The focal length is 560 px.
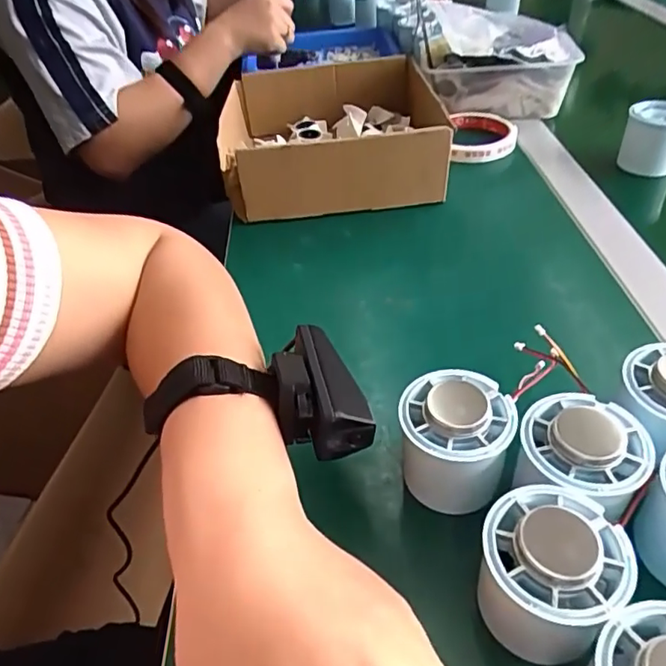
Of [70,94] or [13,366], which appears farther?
[70,94]

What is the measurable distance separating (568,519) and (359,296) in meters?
0.247

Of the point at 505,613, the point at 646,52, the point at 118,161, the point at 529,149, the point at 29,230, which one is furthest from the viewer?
the point at 646,52

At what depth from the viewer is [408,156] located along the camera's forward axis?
0.458 metres

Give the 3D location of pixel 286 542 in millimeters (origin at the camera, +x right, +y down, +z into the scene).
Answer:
(-17, 77, 206)

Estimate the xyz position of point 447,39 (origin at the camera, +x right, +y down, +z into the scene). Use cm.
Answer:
(11.9, -30.6, 58.0)

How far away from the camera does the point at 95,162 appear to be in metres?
0.667

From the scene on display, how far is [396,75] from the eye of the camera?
0.599 m

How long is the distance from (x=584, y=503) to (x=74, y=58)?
66.6cm

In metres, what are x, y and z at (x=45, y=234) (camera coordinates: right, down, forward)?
(-0.145, -0.050, 0.281)

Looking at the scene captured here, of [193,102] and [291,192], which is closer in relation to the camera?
[291,192]

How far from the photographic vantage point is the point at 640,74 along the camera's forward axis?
111.9cm

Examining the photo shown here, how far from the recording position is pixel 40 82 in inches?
24.72

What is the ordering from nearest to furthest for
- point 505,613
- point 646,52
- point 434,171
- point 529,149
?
point 505,613
point 434,171
point 529,149
point 646,52

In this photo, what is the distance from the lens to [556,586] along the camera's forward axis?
206 millimetres

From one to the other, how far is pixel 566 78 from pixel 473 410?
493 millimetres

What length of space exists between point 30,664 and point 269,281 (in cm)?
35.4

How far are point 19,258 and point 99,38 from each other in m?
0.485

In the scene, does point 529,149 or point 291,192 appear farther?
point 529,149

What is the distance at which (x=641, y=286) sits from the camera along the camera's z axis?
0.735 m

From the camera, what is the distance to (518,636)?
9.43 inches

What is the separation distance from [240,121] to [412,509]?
0.464 m

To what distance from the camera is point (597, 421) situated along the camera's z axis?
0.819ft
